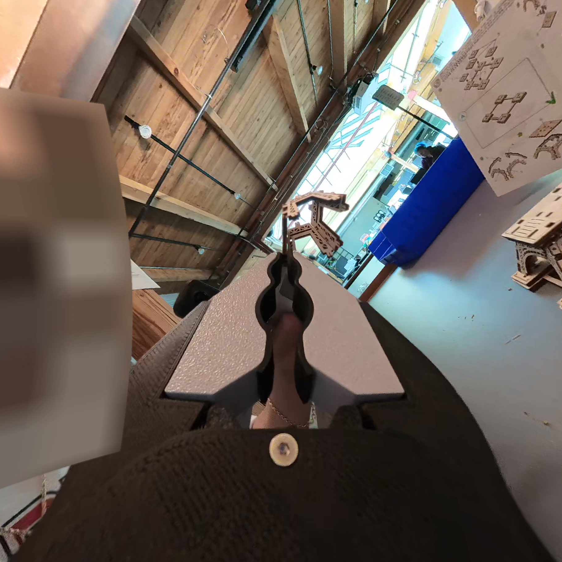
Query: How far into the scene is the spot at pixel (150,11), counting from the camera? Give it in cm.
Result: About 206.9 centimetres
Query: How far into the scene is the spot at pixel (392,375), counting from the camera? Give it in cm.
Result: About 6.8 centimetres
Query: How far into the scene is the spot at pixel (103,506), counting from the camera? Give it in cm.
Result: About 4.3 centimetres
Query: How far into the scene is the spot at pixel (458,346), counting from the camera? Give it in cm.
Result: About 19.7 centimetres
